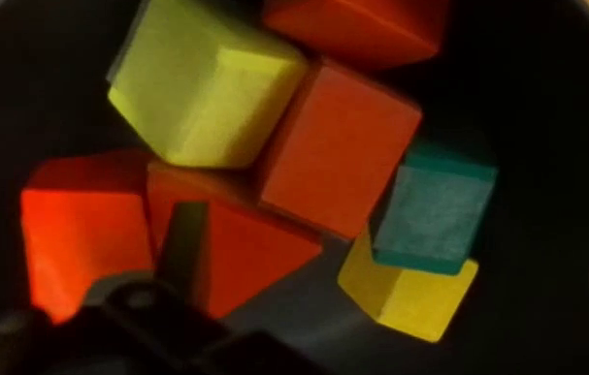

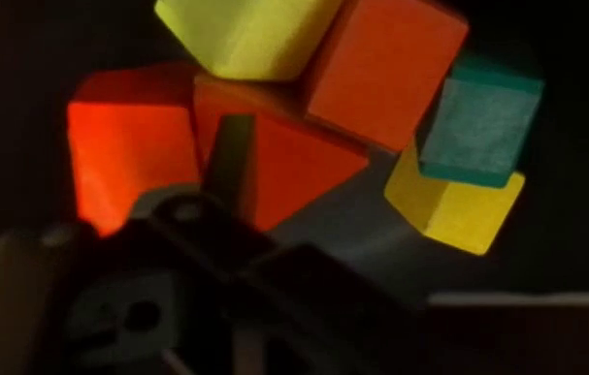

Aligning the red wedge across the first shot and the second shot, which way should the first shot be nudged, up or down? Up
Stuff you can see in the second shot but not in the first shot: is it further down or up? Down
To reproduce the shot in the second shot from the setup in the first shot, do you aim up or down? Down
